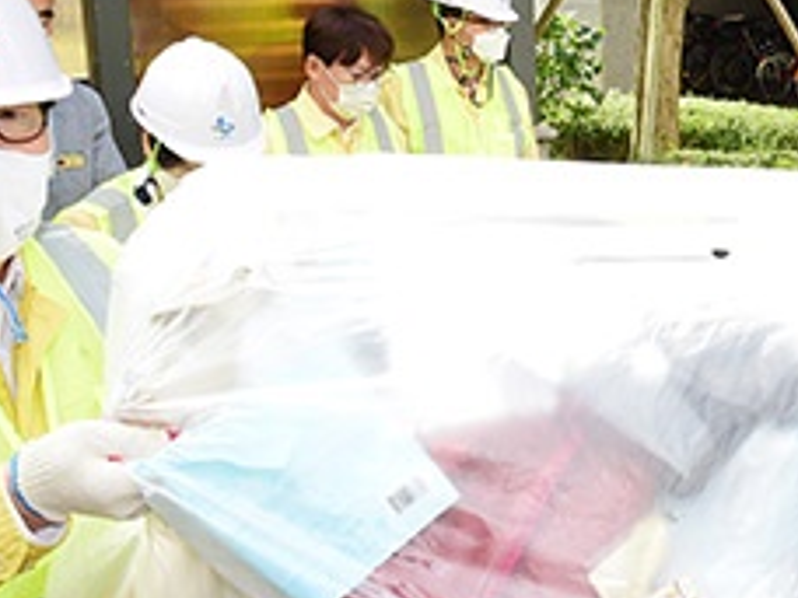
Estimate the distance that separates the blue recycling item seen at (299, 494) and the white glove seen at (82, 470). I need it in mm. Approximately 213 mm.
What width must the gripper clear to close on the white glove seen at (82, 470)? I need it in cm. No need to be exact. 9 cm wide.
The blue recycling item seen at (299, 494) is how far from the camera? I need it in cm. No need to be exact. Approximately 204 cm.
